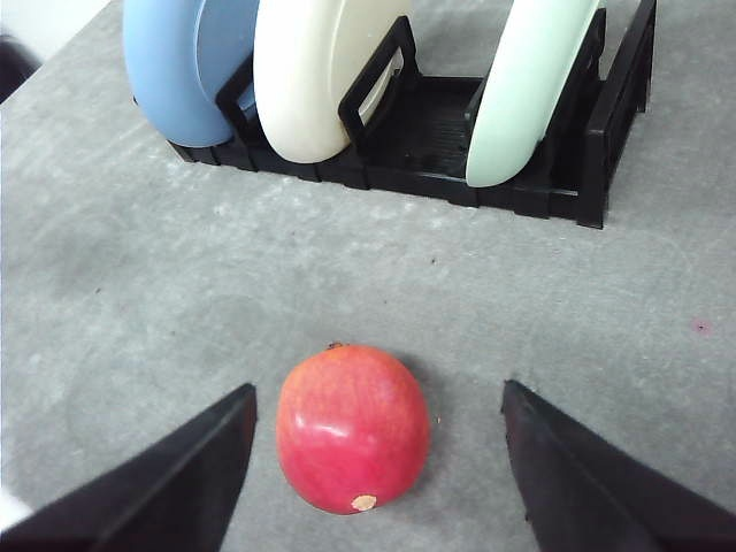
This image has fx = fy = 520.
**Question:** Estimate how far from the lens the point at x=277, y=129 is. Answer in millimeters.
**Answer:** Looks like 323 millimeters.

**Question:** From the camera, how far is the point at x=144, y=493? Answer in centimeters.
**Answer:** Roughly 7.7 centimeters.

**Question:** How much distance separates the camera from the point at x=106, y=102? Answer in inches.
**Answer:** It's 25.5 inches away.

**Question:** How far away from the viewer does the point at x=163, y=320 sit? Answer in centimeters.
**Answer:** 40.4 centimeters, roughly.

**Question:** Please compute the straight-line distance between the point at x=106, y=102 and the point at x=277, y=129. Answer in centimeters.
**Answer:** 44.3 centimeters or so.

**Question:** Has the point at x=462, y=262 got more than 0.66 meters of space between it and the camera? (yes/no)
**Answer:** no

